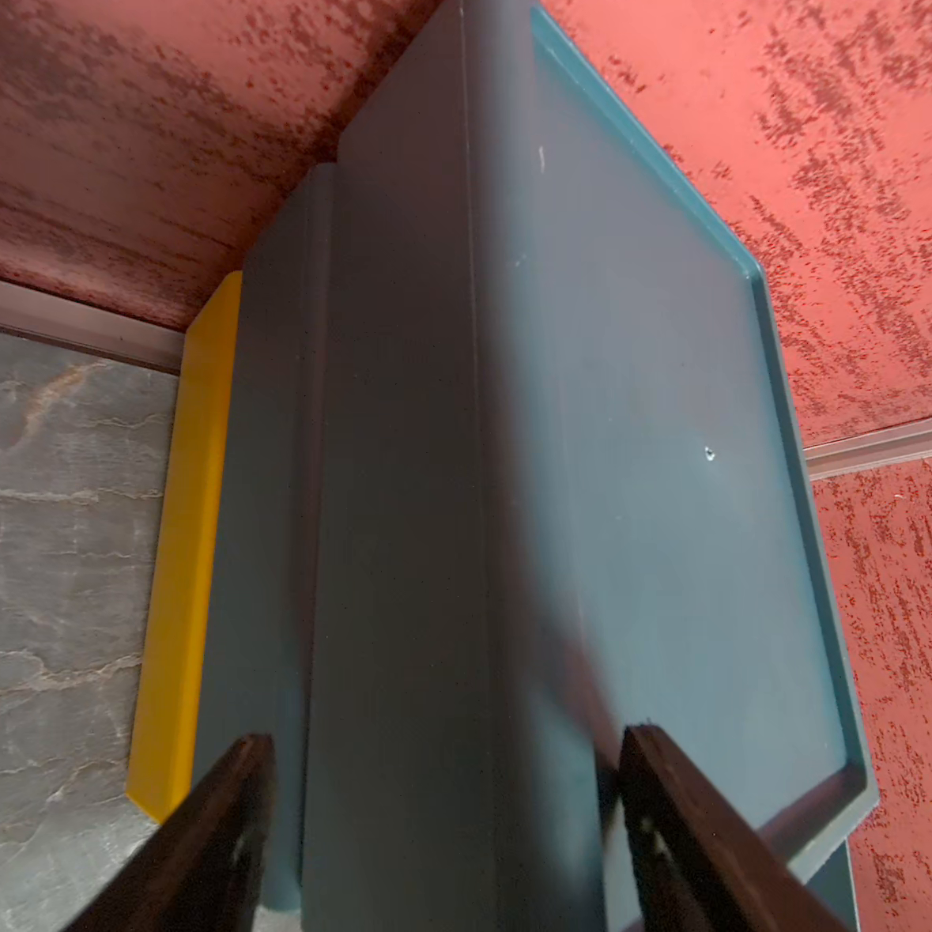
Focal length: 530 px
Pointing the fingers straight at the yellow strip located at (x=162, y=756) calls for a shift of 0.102 metres to the left and 0.088 metres down.
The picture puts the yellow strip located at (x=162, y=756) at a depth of 0.190 metres.
